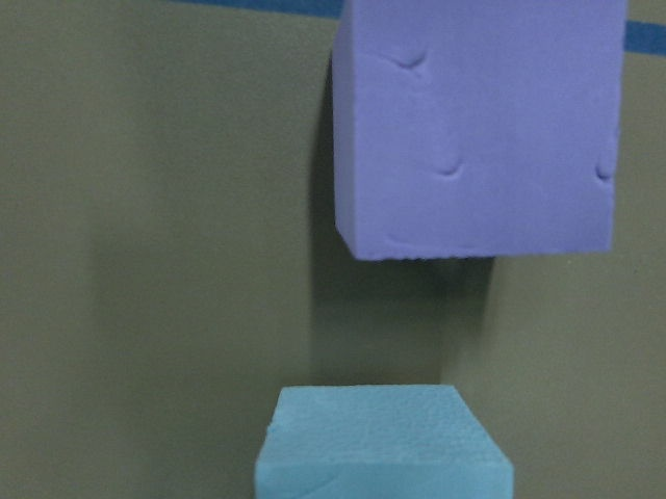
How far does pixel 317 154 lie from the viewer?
0.544 ft

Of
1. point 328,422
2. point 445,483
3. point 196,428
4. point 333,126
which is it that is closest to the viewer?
point 445,483

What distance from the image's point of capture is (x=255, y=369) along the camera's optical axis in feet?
0.586

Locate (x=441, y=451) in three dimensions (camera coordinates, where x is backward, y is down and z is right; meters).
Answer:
(-0.109, 0.046, 0.025)

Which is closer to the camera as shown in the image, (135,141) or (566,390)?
(135,141)

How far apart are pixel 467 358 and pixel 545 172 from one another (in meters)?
0.095

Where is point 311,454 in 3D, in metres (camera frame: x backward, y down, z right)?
(-0.108, 0.047, -0.005)

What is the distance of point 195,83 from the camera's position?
0.159 metres

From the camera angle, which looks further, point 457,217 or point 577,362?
point 577,362

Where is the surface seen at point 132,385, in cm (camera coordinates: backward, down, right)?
(-17.6, 5.0, -7.3)

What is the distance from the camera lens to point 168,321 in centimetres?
17.3

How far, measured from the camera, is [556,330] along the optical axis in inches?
7.31

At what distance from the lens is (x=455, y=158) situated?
109 millimetres

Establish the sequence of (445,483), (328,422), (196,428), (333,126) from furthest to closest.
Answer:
(196,428), (333,126), (328,422), (445,483)

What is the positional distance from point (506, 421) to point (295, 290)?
0.100 m

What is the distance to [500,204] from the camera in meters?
0.111

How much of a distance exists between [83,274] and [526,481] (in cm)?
19.0

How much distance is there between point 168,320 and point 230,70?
3.54 inches

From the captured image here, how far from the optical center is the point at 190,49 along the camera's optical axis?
0.515 feet

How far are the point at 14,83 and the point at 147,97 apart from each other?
0.138 ft

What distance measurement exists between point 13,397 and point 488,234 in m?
0.173

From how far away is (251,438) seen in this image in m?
0.183
